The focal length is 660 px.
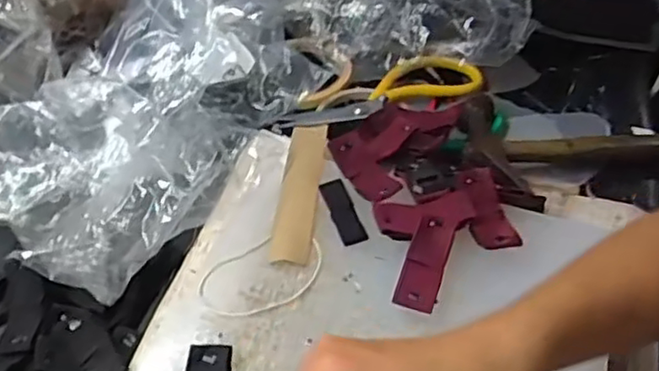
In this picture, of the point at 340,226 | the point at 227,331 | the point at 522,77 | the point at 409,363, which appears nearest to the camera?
the point at 409,363

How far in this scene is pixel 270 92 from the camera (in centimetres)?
59.3

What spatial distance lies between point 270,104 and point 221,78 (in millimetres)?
47

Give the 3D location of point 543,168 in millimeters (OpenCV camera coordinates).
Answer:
(172, -14, 532)

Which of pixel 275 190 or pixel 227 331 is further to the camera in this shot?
pixel 275 190

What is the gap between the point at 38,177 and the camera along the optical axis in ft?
1.649

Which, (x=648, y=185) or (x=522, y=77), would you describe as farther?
(x=522, y=77)

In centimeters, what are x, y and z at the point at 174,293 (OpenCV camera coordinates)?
(-10.7, 7.4, 45.4)

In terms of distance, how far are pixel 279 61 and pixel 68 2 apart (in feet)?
0.596

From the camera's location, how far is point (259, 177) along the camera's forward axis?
473 mm

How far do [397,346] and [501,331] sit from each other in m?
0.049

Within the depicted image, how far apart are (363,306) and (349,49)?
10.70 inches

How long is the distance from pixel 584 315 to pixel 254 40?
0.386 meters

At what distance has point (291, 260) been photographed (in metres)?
0.440

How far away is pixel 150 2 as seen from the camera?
1.856 ft

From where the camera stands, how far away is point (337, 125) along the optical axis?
0.562 metres

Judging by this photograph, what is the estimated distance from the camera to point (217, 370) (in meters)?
0.382

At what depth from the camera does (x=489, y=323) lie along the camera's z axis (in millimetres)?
293

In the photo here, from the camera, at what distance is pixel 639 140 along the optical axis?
539 mm

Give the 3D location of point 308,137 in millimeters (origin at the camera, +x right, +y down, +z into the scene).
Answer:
(-17, -37, 512)

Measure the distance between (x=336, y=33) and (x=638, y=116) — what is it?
10.92 inches

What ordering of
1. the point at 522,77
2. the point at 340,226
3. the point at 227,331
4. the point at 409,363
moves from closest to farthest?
the point at 409,363 < the point at 227,331 < the point at 340,226 < the point at 522,77

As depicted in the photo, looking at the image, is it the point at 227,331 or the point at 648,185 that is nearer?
the point at 227,331
